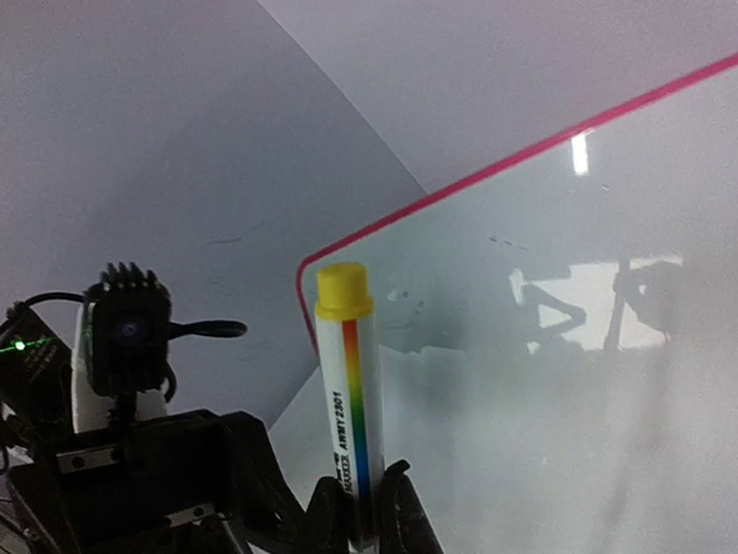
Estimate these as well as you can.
- how far is the point at <561, 117> from the point at <368, 471> in real life
- ~655 mm
- For this image, is the camera closer to the point at <668, 194> or not, when compared with the point at <5, 292>?
- yes
- Please tell me the depth of the point at <610, 438> as seen from the camera.
- Depth: 206 mm.
- distance from camera to the point at <116, 506>?
- It's about 159 mm away.
- I'd like the distance from the camera to the point at <561, 117>.
- Approximately 593 mm.
- Given the point at <368, 471> and the point at <188, 194>, return the one closer to the camera.
- That would be the point at <368, 471>.
